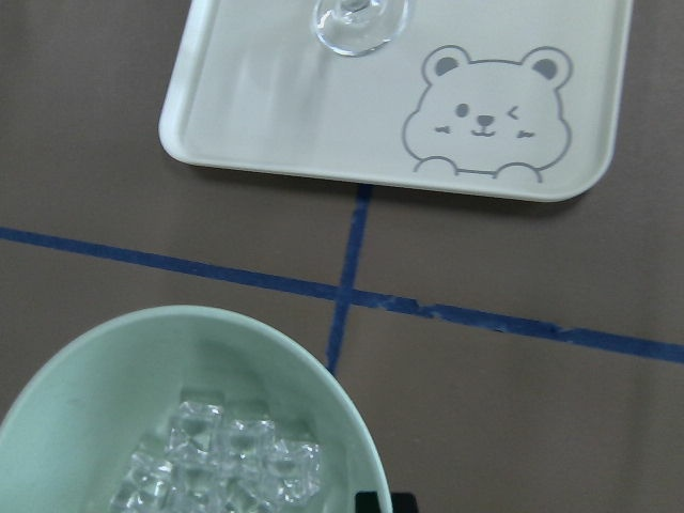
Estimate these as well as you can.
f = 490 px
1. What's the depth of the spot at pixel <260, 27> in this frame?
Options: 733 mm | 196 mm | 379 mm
379 mm
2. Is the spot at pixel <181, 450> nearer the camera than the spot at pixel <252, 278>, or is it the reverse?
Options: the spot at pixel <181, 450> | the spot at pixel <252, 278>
the spot at pixel <181, 450>
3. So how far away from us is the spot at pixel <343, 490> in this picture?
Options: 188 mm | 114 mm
188 mm
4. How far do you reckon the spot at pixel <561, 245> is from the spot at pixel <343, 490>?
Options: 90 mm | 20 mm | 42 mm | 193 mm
193 mm
